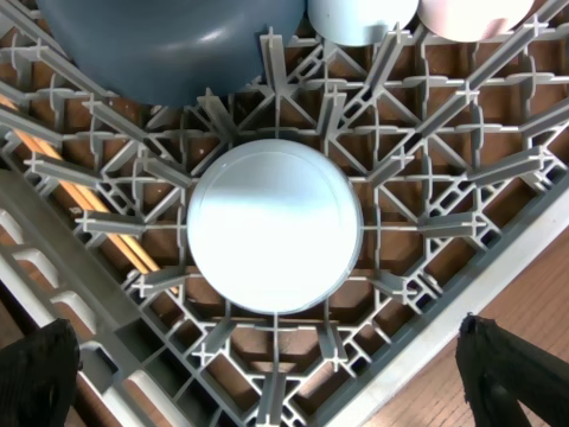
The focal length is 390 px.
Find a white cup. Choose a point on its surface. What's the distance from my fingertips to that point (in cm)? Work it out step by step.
Where the fingertips would meet: at (258, 353), depth ≈ 9.5 cm
White cup: at (461, 19), depth ≈ 24.7 cm
Ahead = object depth − fingertip depth = 24.7 − 9.5 = 15.2 cm
Right of the fingertips ≈ 13.1 cm
Down from the fingertips ≈ -15.9 cm
Straight-line distance = √(ahead² + right² + down²) = √(15.2² + 13.1² + (-15.9)²) = 25.6 cm
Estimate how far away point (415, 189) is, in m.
0.296
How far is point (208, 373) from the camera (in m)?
0.300
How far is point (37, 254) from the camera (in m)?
0.262
